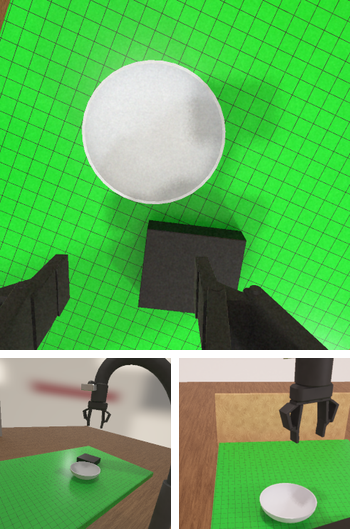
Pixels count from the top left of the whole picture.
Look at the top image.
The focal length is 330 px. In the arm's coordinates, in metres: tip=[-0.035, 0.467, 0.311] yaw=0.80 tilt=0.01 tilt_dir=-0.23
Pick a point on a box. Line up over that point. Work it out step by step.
Box: pixel (178, 263)
Spot straight below the gripper: (154, 179)
Offset right in the picture ~ 0.030 m
Offset up in the picture ~ -0.094 m
Picture right, in the arm's axes = (cos(yaw), sin(yaw)) = (cos(0.80), sin(0.80)) = (0.697, 0.717)
Picture up, in the arm's axes = (-sin(yaw), cos(yaw)) = (-0.717, 0.697)
Move = offset right * picture right + offset up * picture up = 0.030 * (0.697, 0.717) + (-0.094) * (-0.717, 0.697) = (0.088, -0.044) m
New position = tip + move = (-0.035, 0.467) + (0.088, -0.044) = (0.053, 0.423) m
Distance to move = sqrt(0.088**2 + (-0.044)**2) = 0.098 m
Lined up before the move (within 0.02 m)? 0.098 >= 0.02, so no
